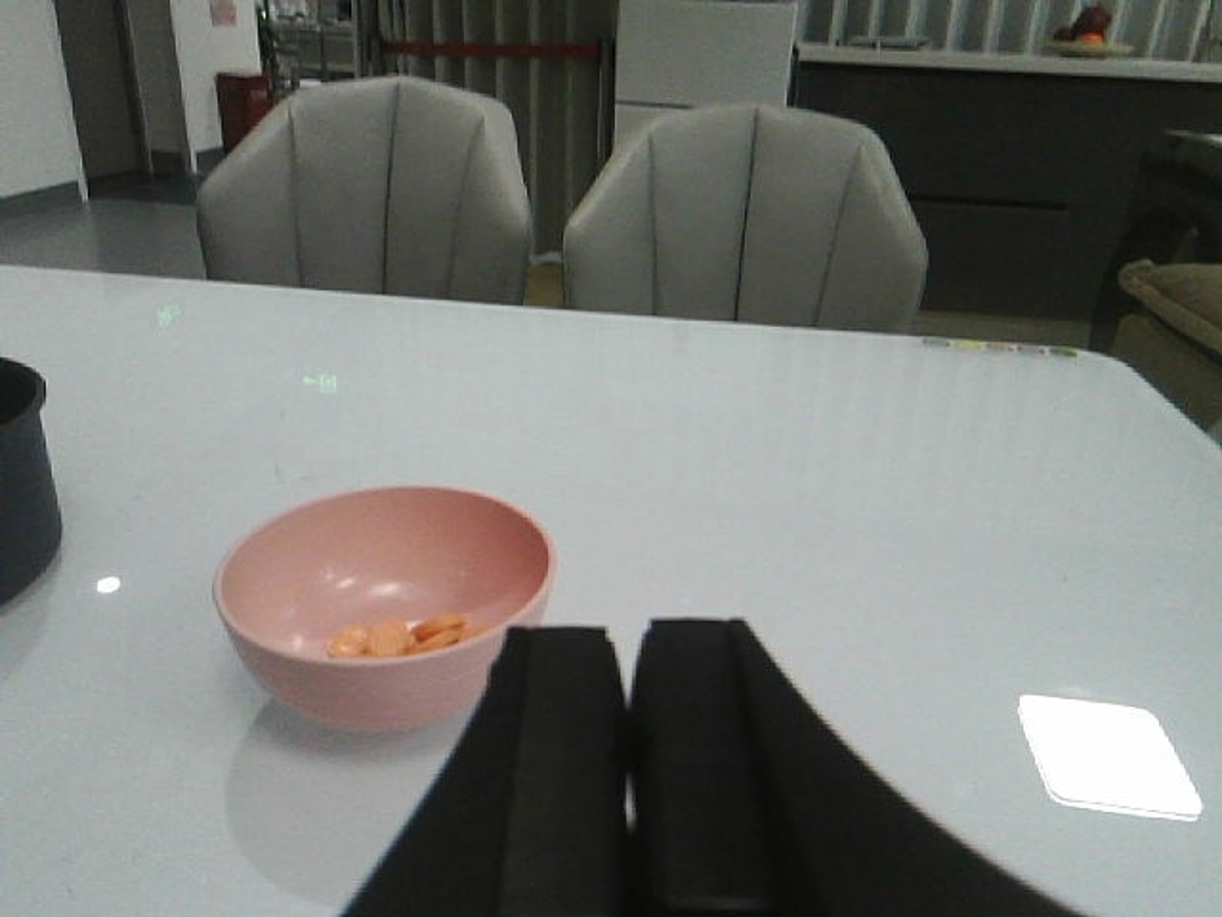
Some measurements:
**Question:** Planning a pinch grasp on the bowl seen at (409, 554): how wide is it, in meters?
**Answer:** About 0.120m across.

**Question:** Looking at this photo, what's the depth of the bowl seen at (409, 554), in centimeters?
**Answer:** That's 44.5cm.

